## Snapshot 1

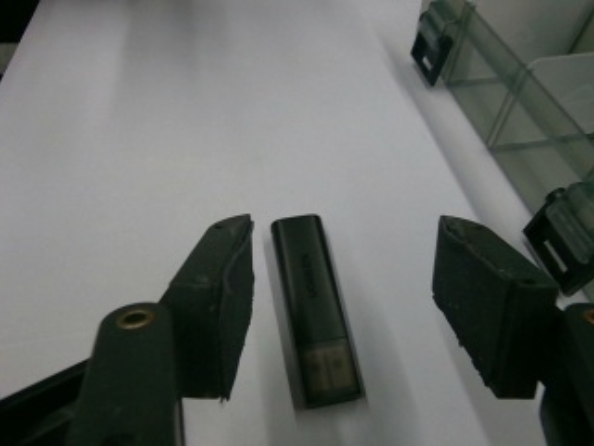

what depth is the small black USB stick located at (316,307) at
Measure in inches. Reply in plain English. The distance between the lens and the small black USB stick located at (316,307) is 4.9 inches.
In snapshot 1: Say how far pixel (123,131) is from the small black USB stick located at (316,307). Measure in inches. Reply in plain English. The segment joining pixel (123,131) and the small black USB stick located at (316,307) has a length of 4.9 inches.
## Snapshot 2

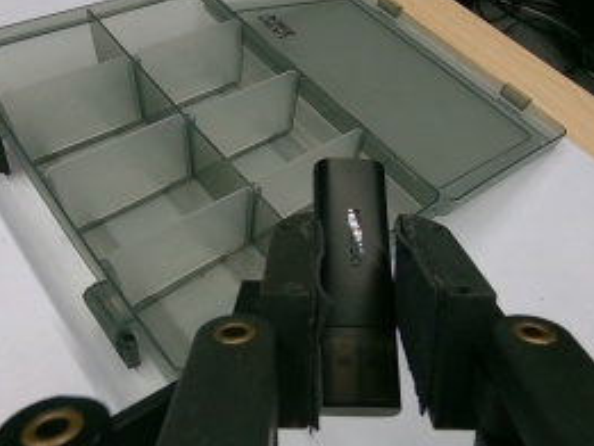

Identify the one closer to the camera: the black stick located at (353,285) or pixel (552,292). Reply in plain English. Between the black stick located at (353,285) and pixel (552,292), the one that comes first in depth is the black stick located at (353,285).
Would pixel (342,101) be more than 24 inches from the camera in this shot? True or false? False.
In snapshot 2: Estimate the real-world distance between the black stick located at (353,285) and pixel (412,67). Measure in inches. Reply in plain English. In the real scene, the black stick located at (353,285) and pixel (412,67) are separated by 10.6 inches, point to point.
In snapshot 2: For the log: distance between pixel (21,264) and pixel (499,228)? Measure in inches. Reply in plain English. A straight line from pixel (21,264) to pixel (499,228) would be 9.0 inches long.
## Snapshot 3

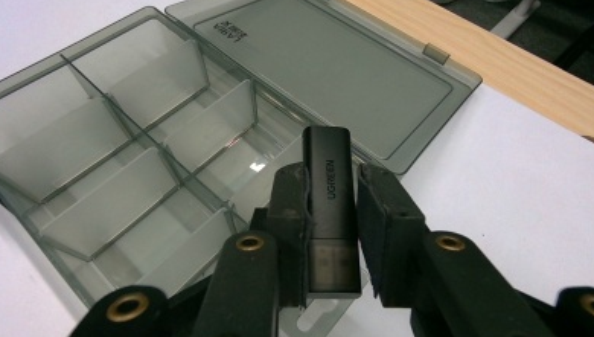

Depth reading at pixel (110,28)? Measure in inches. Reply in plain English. Pixel (110,28) appears at a camera distance of 8.4 inches.
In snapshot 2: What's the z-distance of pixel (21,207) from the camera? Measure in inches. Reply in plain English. The distance between the lens and pixel (21,207) is 9.1 inches.
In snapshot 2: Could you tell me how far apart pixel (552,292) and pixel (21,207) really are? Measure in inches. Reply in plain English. distance from pixel (552,292) to pixel (21,207) is roughly 10.0 inches
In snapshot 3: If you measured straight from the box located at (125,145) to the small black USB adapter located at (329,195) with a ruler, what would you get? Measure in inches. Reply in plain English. A straight line from the box located at (125,145) to the small black USB adapter located at (329,195) would be 6.7 inches long.
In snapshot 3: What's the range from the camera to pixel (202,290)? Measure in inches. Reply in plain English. From where the picture was taken, pixel (202,290) is about 2.7 inches away.
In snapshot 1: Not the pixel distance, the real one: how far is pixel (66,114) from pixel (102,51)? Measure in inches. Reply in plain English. Pixel (102,51) lies at a distance from pixel (66,114) of about 2.2 inches.
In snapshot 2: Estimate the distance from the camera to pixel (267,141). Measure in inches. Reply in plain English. The range from the camera to pixel (267,141) is 10.7 inches.
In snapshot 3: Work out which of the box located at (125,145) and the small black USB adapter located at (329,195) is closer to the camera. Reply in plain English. Of the box located at (125,145) and the small black USB adapter located at (329,195), the lower depth value goes to the small black USB adapter.
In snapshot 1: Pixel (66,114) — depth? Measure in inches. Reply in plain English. The picture puts pixel (66,114) at a depth of 7.6 inches.
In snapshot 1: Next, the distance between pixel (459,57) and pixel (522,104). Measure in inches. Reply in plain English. Straight-line distance, pixel (459,57) to pixel (522,104): 2.0 inches.
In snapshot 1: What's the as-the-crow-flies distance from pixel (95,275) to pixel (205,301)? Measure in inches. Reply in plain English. The real-world distance between pixel (95,275) and pixel (205,301) is approximately 3.5 inches.
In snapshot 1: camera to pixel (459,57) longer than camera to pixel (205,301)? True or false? True.
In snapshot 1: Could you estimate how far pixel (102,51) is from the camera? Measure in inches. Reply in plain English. Seen from the camera, pixel (102,51) lies at a depth of 8.9 inches.
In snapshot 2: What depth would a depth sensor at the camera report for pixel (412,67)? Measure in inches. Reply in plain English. The camera's distance to pixel (412,67) comes out to 12.7 inches.
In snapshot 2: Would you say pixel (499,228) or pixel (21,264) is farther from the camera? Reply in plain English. Of pixel (499,228) and pixel (21,264), the more distant from the viewpoint is pixel (499,228).
